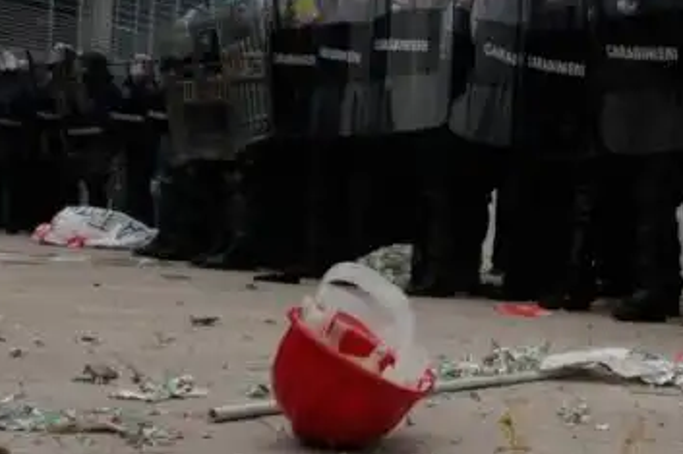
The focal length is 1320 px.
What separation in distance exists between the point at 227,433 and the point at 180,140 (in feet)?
25.1

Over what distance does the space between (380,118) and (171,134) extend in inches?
126

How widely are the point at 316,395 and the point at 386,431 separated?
10.6 inches

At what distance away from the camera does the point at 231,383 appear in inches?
199

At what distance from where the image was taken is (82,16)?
3085 cm

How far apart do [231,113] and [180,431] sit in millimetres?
6873

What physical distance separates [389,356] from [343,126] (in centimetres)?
582

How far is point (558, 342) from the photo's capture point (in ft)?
21.4

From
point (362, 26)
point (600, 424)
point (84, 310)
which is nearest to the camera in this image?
point (600, 424)

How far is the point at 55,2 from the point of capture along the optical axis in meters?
29.8

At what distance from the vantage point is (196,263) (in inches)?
452

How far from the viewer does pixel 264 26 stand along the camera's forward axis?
34.2ft

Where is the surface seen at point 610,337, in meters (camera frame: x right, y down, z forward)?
(1.42, 0.58, 6.85)

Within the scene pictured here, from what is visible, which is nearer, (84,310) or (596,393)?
(596,393)

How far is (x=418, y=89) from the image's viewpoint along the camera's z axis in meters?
8.84

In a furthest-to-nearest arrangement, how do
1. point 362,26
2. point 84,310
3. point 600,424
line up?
1. point 362,26
2. point 84,310
3. point 600,424

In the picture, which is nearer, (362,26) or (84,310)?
(84,310)

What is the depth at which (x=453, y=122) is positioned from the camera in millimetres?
8629

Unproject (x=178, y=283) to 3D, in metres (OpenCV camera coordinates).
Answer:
(-1.15, 0.41, 9.59)

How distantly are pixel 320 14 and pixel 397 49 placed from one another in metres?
1.12

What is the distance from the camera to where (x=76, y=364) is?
209 inches

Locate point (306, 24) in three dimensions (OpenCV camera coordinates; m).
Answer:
(-0.25, -1.52, 10.02)
